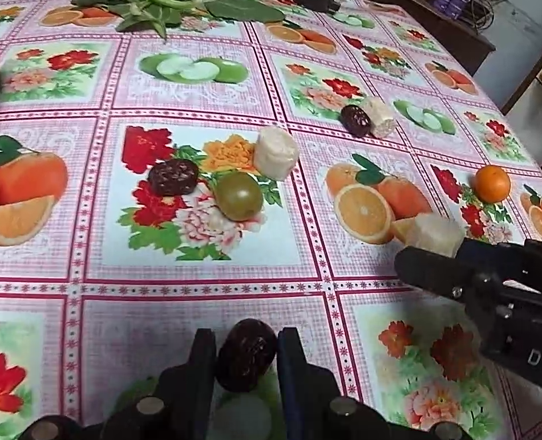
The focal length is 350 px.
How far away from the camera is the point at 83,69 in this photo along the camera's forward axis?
223 mm

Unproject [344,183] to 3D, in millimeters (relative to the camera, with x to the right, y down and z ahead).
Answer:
(49, -24, 226)

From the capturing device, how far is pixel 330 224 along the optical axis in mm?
201

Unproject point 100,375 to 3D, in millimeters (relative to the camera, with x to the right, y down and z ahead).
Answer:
(-66, 60, 115)

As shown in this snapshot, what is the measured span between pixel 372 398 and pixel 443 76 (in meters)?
0.45

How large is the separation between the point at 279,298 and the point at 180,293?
4.6 centimetres

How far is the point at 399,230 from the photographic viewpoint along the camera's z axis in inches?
8.60

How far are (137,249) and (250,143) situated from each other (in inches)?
4.05

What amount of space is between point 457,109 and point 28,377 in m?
0.47

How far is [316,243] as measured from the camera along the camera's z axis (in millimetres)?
189

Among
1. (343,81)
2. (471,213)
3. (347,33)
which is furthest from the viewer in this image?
(347,33)

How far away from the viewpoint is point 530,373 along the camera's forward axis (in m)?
0.09

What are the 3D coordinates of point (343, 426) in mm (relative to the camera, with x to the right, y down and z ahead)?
(17, 46, 69)

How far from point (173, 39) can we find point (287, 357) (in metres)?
0.29

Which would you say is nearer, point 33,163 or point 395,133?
point 33,163

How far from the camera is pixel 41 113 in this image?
18.5 cm

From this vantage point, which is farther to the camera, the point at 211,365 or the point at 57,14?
the point at 57,14

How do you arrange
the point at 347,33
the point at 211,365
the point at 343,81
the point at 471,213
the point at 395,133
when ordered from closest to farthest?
the point at 211,365
the point at 471,213
the point at 395,133
the point at 343,81
the point at 347,33

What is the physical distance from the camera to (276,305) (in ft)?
0.52

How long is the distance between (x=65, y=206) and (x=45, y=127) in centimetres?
6.8

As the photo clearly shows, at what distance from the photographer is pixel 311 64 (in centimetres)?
32.2

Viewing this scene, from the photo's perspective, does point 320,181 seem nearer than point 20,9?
Yes

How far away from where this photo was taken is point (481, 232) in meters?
0.25
